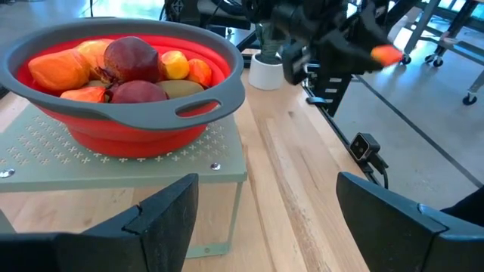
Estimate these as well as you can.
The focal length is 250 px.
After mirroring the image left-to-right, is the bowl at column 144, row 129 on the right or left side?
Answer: Right
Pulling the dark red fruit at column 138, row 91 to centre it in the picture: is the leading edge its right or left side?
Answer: Right
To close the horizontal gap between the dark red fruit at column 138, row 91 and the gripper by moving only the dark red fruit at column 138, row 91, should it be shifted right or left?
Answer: Right
